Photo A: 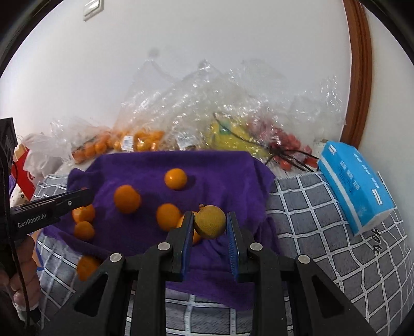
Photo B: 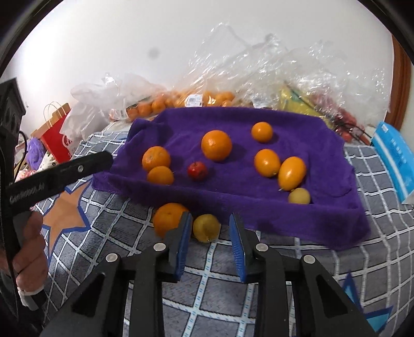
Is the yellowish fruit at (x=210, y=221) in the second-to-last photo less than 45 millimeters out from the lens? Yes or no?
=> No
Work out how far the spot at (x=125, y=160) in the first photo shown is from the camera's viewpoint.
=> 296 millimeters
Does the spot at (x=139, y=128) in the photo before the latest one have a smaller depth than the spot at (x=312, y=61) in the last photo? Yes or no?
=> No
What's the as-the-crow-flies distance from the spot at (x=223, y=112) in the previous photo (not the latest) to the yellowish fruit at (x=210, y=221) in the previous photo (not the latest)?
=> 251 millimeters
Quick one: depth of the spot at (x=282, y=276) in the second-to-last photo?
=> 61 millimeters
